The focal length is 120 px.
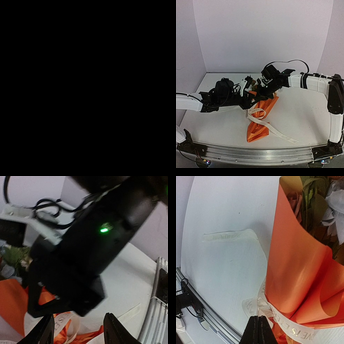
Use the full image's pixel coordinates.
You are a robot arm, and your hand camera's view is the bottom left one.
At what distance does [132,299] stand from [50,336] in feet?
1.185

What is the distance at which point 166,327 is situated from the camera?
0.314 metres

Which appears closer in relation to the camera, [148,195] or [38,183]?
[148,195]

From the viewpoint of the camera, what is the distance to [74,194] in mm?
677

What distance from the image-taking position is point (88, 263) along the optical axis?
9.7 cm

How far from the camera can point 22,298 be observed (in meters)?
0.186

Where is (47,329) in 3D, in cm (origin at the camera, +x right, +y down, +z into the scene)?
(-2.6, 5.1, 7.4)

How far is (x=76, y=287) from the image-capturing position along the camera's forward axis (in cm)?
9.0

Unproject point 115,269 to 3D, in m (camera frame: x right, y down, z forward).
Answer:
(0.123, 0.038, 0.446)

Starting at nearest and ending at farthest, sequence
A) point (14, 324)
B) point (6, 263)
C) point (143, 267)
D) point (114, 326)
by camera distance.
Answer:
point (114, 326) → point (14, 324) → point (6, 263) → point (143, 267)

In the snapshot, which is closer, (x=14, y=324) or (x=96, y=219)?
(x=96, y=219)

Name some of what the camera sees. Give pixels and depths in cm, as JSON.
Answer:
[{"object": "orange paper", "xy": [5, 298], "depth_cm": 17.2}]

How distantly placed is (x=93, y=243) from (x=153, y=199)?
0.226 ft

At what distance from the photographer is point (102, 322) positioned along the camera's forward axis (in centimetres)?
29.6

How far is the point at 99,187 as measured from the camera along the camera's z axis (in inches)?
2.85

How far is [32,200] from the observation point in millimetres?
563

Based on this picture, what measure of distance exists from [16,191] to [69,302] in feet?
1.957

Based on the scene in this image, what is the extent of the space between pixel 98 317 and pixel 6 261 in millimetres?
284
